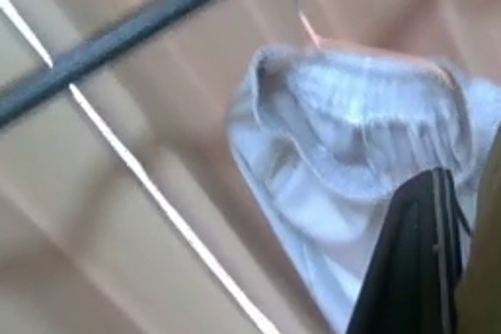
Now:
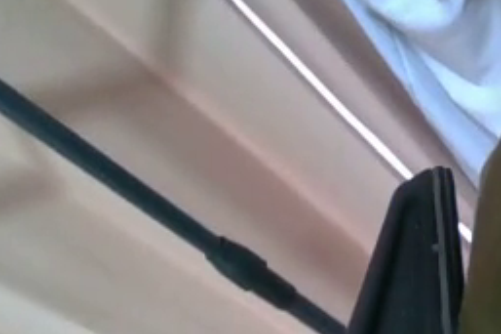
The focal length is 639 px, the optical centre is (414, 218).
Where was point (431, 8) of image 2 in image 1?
[338, 226]
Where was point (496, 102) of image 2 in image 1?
hidden
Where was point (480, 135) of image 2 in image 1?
hidden
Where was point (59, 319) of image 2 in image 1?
out of view
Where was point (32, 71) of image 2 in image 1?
out of view
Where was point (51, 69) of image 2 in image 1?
out of view
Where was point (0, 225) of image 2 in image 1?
out of view
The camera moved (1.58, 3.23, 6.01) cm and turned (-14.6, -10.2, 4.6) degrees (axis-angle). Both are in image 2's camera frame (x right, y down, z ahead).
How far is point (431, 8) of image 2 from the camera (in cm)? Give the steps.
Match in image 1: (338, 226)
Lens distortion: small
Without the rotation = (338, 226) rotated by (14.6, 10.2, -4.6) degrees = (446, 62)
Shift in y = 62 − 8 = 54 px
Pixels from centre = 62 − 218 = -156 px
Depth = (focal length × move down − pixels from centre × move ahead) / shift = (639 × 3.23 − (-156) × 6.01) / 54 = (2063.97 − (-937.56)) / 54 = 3001.53 / 54 = 55.6 cm
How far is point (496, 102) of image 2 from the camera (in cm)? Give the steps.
Match in image 1: hidden, so can't triangulate
Estimated depth ≈ 67.8 cm
